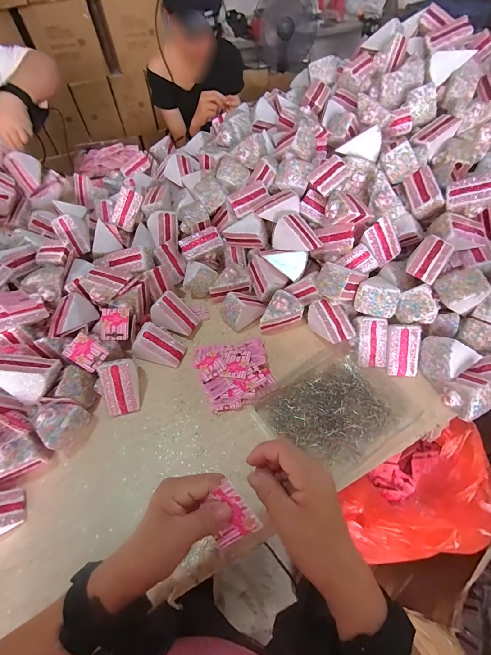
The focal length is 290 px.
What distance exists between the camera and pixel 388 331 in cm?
53.1

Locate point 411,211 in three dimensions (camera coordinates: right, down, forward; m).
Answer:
(0.341, -0.238, 0.604)

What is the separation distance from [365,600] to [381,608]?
1.5 cm

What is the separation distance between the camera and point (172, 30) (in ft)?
3.62

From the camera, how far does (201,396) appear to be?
1.710 feet

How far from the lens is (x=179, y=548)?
253 mm

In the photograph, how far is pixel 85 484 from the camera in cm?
45.5

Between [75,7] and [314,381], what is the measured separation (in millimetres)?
2784

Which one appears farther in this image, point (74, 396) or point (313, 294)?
point (313, 294)

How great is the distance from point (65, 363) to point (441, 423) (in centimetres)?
64.3

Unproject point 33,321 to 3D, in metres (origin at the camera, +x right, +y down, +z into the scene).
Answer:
(-0.393, -0.010, 0.542)

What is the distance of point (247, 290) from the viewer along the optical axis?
65.7cm

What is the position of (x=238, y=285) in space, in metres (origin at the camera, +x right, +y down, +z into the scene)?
(-0.016, -0.090, 0.629)

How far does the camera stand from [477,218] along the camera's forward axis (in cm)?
58.9

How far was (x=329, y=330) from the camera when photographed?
53.7 centimetres

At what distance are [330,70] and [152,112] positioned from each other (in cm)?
189.2

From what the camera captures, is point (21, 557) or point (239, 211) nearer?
point (21, 557)

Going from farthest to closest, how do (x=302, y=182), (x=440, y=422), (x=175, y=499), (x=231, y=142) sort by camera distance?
1. (x=231, y=142)
2. (x=302, y=182)
3. (x=440, y=422)
4. (x=175, y=499)

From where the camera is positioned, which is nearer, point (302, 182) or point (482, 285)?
point (482, 285)

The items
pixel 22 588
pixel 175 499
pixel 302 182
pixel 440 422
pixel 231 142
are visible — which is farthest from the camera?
pixel 231 142

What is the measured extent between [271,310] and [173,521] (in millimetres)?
393

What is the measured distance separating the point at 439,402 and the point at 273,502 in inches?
15.80

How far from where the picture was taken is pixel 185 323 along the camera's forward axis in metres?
0.58
